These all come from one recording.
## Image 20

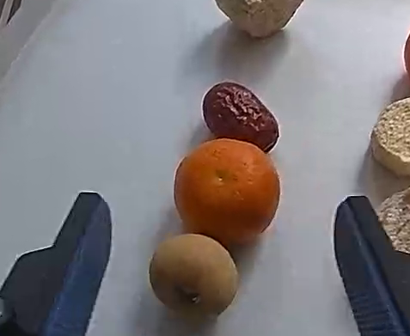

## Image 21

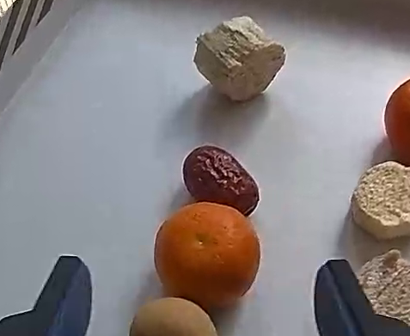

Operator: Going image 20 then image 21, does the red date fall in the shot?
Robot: yes
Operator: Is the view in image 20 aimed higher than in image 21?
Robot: no
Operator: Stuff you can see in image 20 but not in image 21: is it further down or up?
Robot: down
